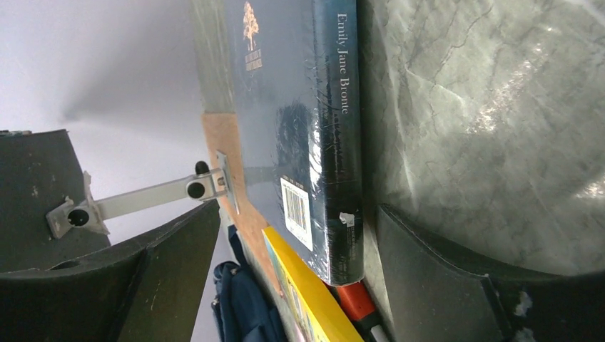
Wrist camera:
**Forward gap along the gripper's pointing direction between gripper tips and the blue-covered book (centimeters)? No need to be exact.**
approx. 5 cm

